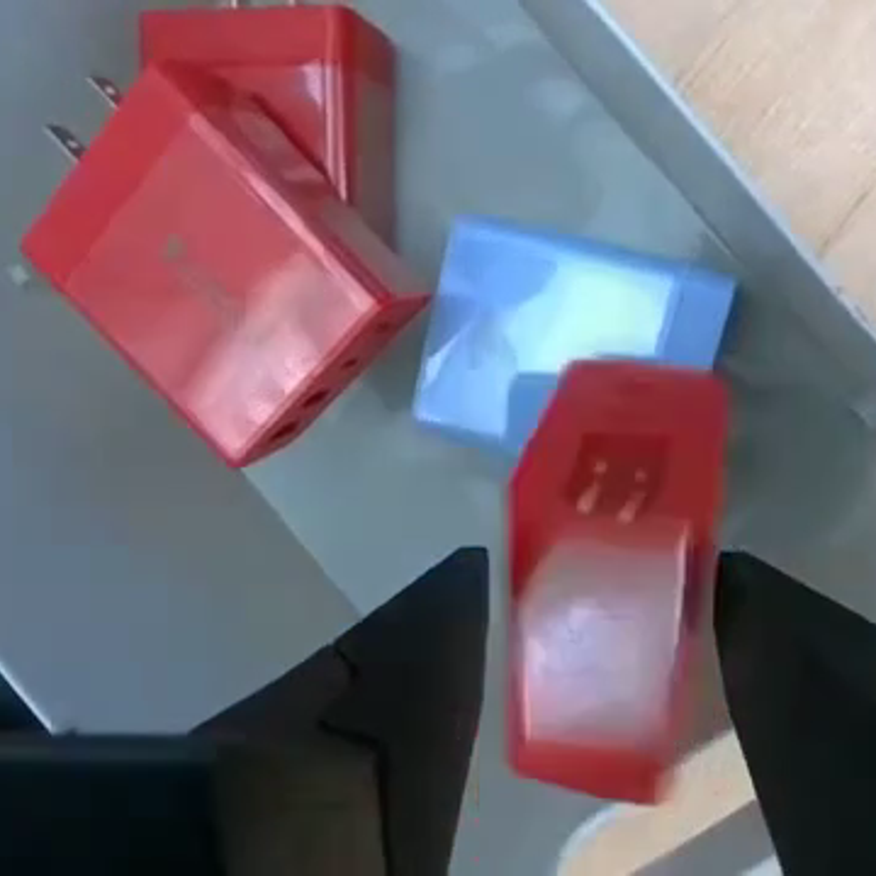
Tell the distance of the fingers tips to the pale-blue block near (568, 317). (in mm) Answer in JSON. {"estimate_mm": 58}
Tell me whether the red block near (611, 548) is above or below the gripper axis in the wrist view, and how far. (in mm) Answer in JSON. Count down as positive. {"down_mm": -10}
